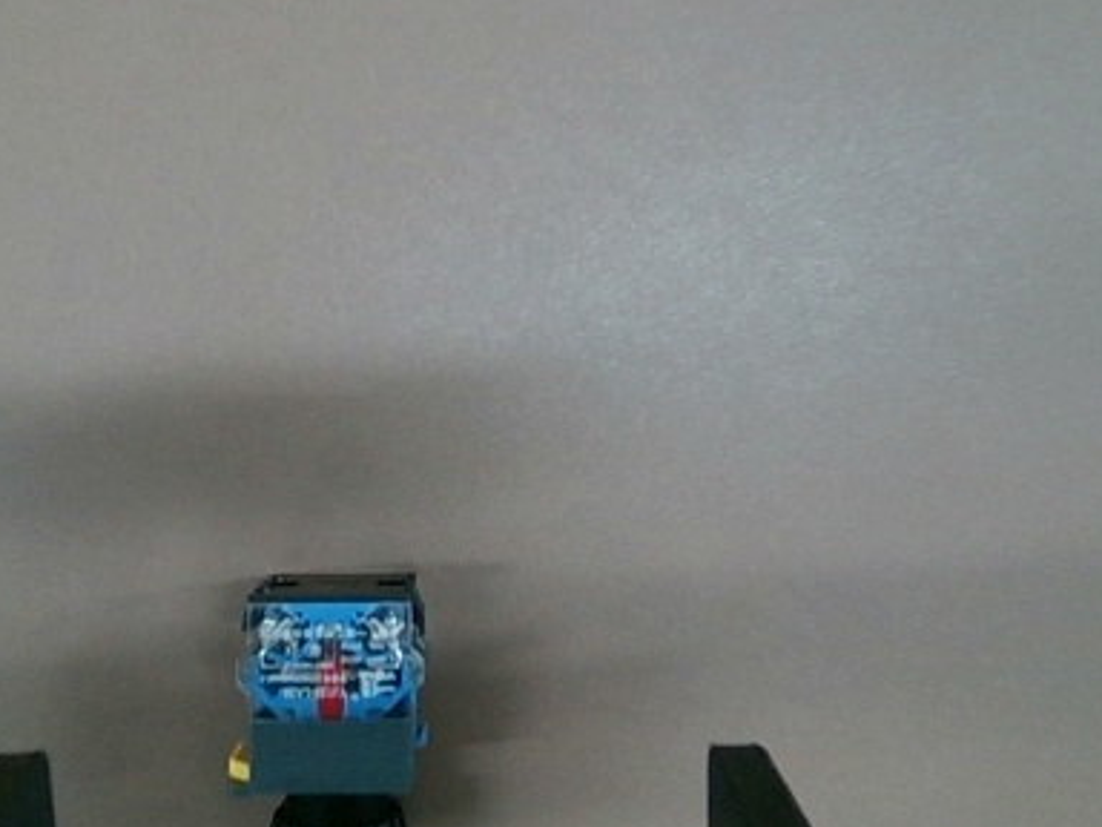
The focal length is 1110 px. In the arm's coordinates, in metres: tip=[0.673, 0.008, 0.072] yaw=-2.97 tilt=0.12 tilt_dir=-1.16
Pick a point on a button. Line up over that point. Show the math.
Button: at (337, 739)
Going straight down, the gripper lands at: (404, 671)
Gap right in the picture: about -0.013 m
Gap up in the picture: about -0.013 m
Picture right, in the arm's axes = (cos(yaw), sin(yaw)) = (cos(-2.97), sin(-2.97)) = (-0.985, -0.171)
Picture up, in the arm's axes = (-sin(yaw), cos(yaw)) = (0.171, -0.985)
Move = gap right * picture right + gap up * picture up = -0.013 * (-0.985, -0.171) + (-0.013) * (0.171, -0.985) = (0.011, 0.015) m
Goal = tip + move = (0.673, 0.008) + (0.011, 0.015) = (0.684, 0.023) m
Length of the move = sqrt(0.011^2 + 0.015^2) = 0.019 m
Already lined up (within 0.02 m)? 0.019 < 0.02, so yes
